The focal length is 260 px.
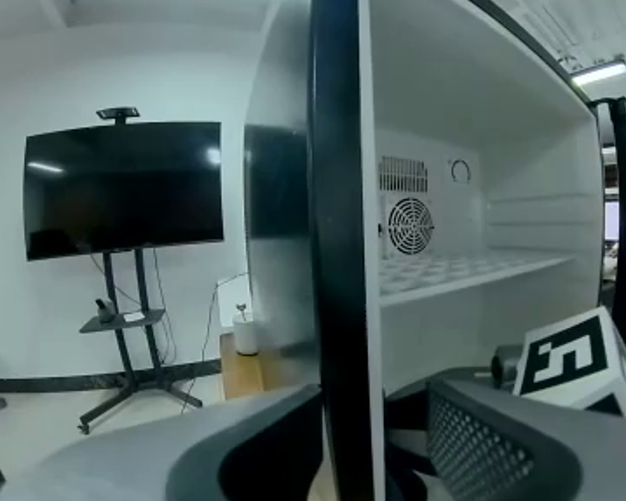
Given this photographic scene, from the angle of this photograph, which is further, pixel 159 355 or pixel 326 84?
pixel 159 355

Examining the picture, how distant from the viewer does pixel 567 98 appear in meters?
0.184

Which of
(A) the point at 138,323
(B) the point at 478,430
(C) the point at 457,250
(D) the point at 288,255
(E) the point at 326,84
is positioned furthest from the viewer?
(A) the point at 138,323

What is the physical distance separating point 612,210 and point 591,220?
2662 mm

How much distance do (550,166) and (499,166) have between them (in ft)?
0.296

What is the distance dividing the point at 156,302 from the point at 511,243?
2.046 meters

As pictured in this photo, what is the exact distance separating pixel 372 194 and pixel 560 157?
37.0cm

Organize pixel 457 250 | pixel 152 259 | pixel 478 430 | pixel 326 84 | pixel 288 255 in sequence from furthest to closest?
pixel 152 259 > pixel 457 250 > pixel 288 255 > pixel 326 84 > pixel 478 430

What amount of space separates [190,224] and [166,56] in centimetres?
141.9

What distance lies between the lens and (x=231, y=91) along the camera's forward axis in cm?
189.2

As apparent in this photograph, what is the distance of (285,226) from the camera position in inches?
4.96

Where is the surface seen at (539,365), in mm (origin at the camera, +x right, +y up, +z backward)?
(127, -68, -109)

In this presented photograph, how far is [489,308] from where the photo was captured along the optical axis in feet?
1.327

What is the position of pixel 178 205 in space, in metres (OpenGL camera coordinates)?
(-0.767, 0.253, -1.467)

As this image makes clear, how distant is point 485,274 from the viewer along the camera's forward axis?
0.604 feet

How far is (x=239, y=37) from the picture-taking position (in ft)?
6.120

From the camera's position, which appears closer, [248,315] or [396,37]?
[396,37]

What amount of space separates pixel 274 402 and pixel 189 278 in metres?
1.962

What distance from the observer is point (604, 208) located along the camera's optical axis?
0.707 ft

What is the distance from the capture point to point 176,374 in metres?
1.812

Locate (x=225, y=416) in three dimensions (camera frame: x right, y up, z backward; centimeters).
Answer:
(-2.6, -4.6, -6.8)

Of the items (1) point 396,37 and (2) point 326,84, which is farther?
(1) point 396,37

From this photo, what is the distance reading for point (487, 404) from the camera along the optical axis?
6.0 cm
